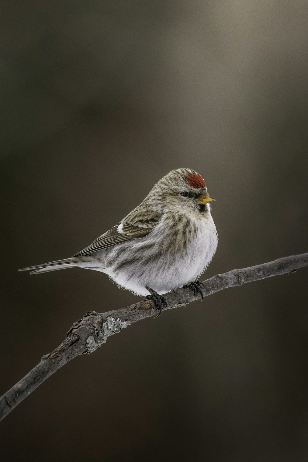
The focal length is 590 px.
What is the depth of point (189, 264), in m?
0.327
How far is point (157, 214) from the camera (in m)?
0.347
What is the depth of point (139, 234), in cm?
34.6
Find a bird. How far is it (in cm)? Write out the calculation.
Location: (154, 241)
Edge pixels: (31, 273), (214, 200)
Size in the image = √((214 − 31)² + (273 − 200)²) = 197 px
Real size ≈ 11.3 cm
Distance = focal length × real size ÷ size in the image = 590 × 11.3 ÷ 197 = 33.8 cm
